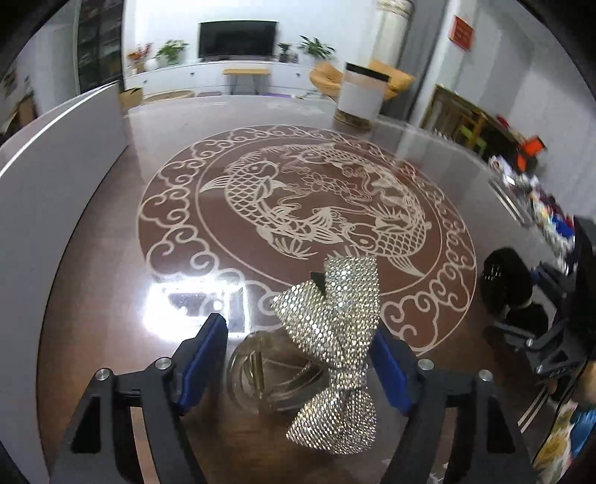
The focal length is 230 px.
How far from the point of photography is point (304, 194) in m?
0.193

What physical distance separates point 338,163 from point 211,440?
26.9 cm

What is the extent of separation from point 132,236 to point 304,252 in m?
0.129

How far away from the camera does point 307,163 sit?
227 mm

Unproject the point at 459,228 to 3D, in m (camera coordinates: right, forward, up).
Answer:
(0.192, 0.211, 0.034)

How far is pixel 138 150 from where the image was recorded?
0.702 feet

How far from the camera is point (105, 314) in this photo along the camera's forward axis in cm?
10.3

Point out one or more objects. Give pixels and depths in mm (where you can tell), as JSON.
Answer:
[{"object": "table", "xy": [111, 268], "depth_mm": 122}, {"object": "clear glass dish", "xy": [260, 376]}, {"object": "silver sequinned fabric bow", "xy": [335, 335], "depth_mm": 92}]

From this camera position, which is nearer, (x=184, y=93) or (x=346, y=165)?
(x=346, y=165)

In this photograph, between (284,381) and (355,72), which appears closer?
(284,381)

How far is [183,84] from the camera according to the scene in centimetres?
185.5

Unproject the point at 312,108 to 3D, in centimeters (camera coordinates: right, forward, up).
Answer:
(3.9, 36.7, 28.4)

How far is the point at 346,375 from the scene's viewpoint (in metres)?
0.083

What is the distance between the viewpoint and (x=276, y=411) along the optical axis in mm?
93

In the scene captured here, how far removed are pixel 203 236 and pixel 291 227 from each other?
64mm

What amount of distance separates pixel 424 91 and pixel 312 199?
8.518ft

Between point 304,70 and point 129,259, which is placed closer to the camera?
point 129,259

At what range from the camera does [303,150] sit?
24.5 cm
